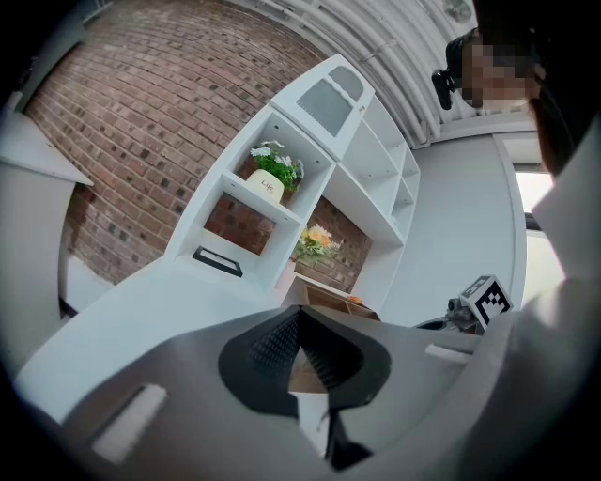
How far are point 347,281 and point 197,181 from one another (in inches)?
44.52

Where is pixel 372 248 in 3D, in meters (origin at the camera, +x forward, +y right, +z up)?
(0.974, 0.530, -0.083)

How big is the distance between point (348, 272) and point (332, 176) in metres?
0.75

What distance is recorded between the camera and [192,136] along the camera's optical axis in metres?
0.47

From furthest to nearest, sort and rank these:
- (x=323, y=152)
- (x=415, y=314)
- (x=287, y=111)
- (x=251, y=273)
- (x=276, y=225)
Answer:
(x=415, y=314) > (x=276, y=225) > (x=251, y=273) > (x=323, y=152) > (x=287, y=111)

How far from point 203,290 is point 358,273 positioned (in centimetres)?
109.9

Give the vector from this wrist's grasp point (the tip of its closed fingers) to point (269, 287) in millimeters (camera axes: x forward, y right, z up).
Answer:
(287, -96, -93)

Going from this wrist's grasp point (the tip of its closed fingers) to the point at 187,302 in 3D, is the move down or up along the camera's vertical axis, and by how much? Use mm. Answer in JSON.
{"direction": "down", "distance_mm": 53}

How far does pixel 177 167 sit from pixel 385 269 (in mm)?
1244

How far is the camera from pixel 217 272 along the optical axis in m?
0.35

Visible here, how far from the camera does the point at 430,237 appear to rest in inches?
36.51

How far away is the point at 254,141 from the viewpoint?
418 mm

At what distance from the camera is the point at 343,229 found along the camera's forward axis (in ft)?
3.10

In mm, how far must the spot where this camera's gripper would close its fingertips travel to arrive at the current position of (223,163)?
363

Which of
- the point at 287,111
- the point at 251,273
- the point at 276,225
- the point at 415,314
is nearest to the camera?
the point at 287,111

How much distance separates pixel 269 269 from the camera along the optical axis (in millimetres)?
452

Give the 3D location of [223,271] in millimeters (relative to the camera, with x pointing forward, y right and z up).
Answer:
(381, -224, -99)

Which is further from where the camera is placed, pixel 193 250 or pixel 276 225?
pixel 276 225

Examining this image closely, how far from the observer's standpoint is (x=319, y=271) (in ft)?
2.91

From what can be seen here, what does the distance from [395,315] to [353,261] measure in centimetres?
54.7

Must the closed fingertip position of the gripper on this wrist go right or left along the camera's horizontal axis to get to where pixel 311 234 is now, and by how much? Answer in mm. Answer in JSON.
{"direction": "right", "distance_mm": 31}

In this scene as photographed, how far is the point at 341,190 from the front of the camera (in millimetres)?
614

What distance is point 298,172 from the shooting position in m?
0.47

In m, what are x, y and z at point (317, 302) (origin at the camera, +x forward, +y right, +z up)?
(0.244, 0.032, -0.118)

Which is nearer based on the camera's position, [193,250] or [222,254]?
[193,250]

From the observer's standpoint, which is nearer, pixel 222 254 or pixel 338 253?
pixel 222 254

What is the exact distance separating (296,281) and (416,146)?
1.95 metres
